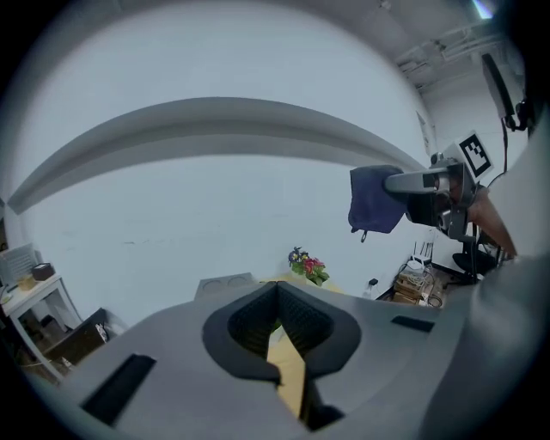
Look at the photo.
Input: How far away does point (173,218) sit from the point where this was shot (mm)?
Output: 464 mm
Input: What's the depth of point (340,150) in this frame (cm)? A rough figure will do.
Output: 65 cm
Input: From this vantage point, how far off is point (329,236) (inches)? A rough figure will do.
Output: 28 in
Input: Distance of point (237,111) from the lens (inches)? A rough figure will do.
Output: 16 in
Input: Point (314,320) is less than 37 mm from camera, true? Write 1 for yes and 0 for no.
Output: 0
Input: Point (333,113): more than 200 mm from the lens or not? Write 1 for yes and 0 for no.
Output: 1
